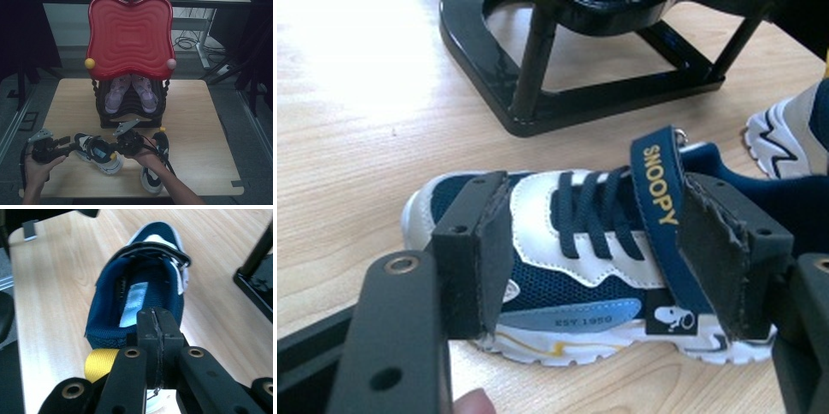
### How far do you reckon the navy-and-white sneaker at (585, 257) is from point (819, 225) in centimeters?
About 10.7cm, straight-line.

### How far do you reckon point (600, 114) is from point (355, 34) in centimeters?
About 20.0cm, straight-line.

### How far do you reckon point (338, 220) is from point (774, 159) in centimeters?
About 33.5cm, straight-line.

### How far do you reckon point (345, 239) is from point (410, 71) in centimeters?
About 14.7cm, straight-line.

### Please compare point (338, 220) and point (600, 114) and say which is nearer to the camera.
The nearer one is point (338, 220).

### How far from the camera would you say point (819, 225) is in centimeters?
Somewhere near 16.1cm.

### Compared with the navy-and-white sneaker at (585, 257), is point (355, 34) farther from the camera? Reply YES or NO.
YES

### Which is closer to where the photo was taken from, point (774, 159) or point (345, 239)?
The closer one is point (345, 239).

